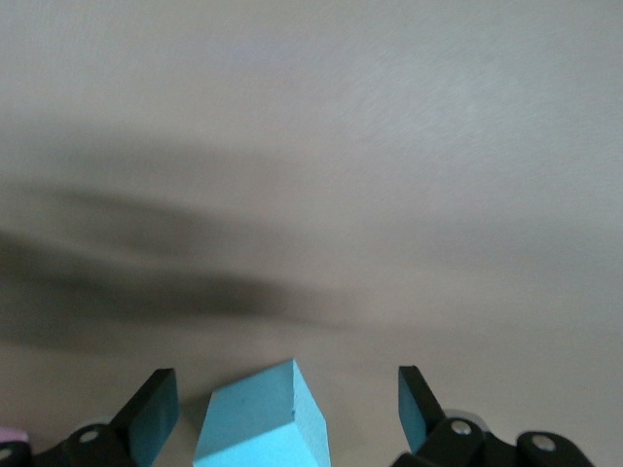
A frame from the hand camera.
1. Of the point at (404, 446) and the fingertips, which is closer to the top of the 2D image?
the fingertips
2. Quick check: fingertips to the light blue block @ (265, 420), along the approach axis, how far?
3.4 cm
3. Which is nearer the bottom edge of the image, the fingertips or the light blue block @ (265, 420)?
the light blue block @ (265, 420)
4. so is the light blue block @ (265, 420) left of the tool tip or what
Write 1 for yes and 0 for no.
1
